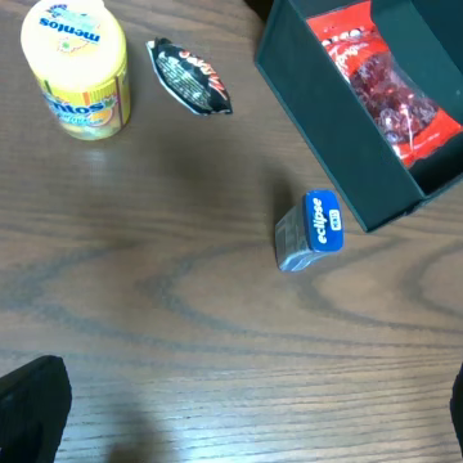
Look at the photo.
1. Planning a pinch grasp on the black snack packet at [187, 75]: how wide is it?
3.5 centimetres
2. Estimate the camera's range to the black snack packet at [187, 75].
32.9 centimetres
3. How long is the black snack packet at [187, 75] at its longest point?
8.3 centimetres
